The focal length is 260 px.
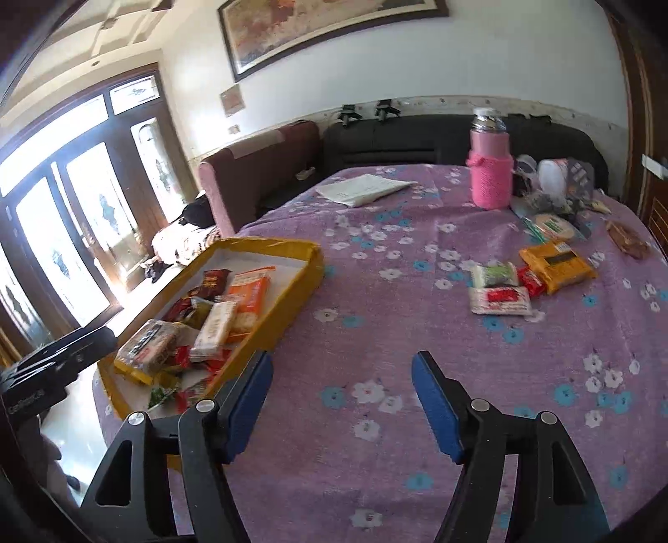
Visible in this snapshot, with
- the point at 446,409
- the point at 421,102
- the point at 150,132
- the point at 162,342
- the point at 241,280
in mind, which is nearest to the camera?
the point at 446,409

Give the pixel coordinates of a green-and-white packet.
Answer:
(495, 274)

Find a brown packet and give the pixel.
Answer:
(628,240)

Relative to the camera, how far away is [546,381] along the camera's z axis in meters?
0.16

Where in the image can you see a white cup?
[553, 176]

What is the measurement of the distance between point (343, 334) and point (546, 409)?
0.22m

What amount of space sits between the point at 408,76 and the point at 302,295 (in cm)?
173.0

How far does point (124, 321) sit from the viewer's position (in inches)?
74.33

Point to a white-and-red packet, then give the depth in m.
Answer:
(499, 300), 0.239 m

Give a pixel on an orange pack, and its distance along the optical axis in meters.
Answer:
(557, 263), 0.237 meters

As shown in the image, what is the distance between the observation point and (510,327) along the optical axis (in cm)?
22.0

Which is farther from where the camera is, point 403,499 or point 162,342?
point 162,342

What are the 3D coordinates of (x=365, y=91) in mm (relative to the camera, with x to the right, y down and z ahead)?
(173, -1376, 1417)

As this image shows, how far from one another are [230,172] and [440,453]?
1515mm

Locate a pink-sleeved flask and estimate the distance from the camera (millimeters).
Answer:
(491,167), 349 millimeters

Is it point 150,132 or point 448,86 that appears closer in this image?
point 448,86

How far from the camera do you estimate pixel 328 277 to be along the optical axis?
349 mm

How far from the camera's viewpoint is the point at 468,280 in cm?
28.4

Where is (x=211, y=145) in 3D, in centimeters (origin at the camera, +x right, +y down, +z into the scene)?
(-154.0, -168.2, 244.7)

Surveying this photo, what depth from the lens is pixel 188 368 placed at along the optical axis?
25.6 centimetres

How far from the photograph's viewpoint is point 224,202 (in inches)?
51.12

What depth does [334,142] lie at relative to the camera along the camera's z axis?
5.066ft

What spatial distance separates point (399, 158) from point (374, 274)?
1.33 meters
